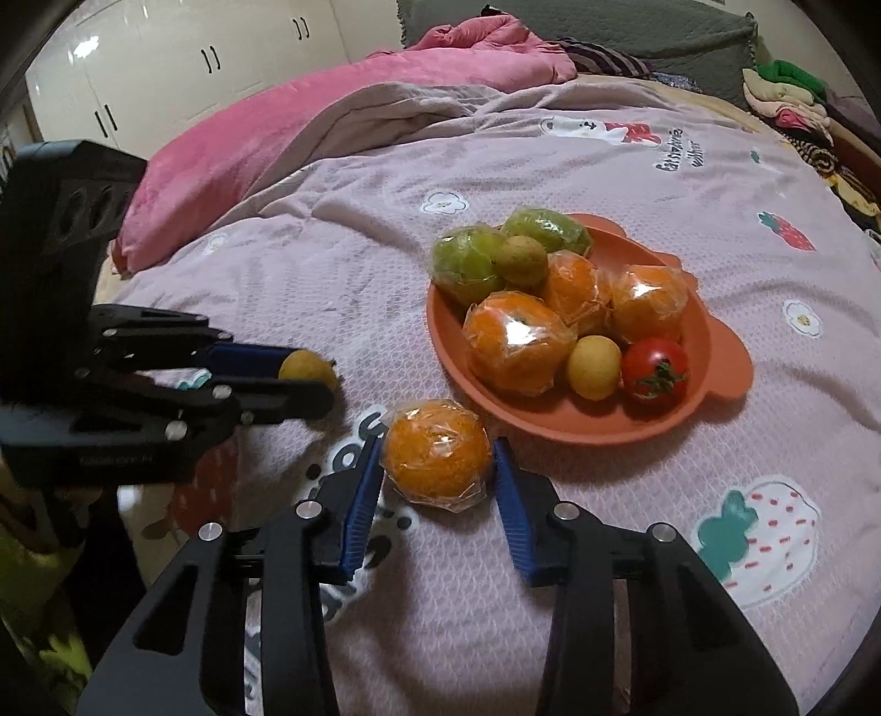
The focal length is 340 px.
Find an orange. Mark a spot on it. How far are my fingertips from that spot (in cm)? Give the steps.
Where the fingertips would meet: at (439, 455), depth ≈ 12.9 cm
Orange: at (518, 341), depth ≈ 12.0 cm
Forward = object depth - fingertip depth = 12.0 - 12.9 = -0.9 cm
Right of the fingertips ≈ 2.9 cm
Down from the fingertips ≈ -4.4 cm
Distance = sqrt(forward^2 + right^2 + down^2) = sqrt((-0.9)^2 + 2.9^2 + (-4.4)^2) = 5.3 cm
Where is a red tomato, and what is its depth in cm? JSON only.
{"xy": [656, 364], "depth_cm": 10.3}
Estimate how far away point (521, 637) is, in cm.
8.2
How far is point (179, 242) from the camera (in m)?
0.32
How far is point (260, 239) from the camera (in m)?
0.29
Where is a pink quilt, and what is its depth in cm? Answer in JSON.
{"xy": [200, 175], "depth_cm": 29.6}
